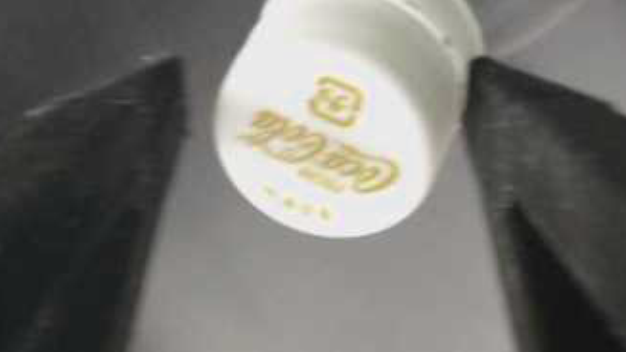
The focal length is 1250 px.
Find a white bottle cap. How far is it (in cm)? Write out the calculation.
Position in the image: (341, 104)
Edges: (248, 42), (448, 142)
Apparent size = √((448 − 248)² + (142 − 42)²) = 224 px
Actual size ≈ 2.8 cm
Distance from the camera = focal length × actual size ÷ apparent size = 1250 × 2.8 ÷ 224 = 15.6 cm
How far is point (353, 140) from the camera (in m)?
0.154
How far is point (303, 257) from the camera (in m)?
0.435
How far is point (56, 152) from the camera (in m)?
0.113
